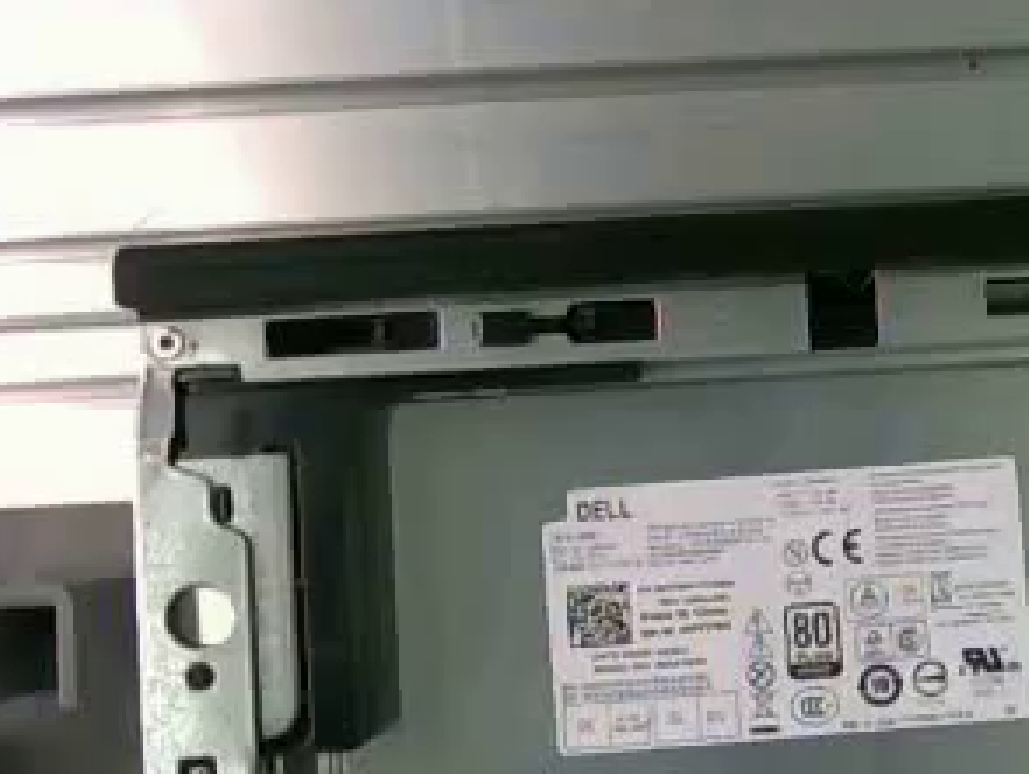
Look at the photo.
**In the real world, how wide is the white label near (x=834, y=600)? Reply in plain English.**
1.6 inches wide.

**Give the true size of the white label near (x=834, y=600) along its longest axis. Reply in plain English.**
3.0 inches.

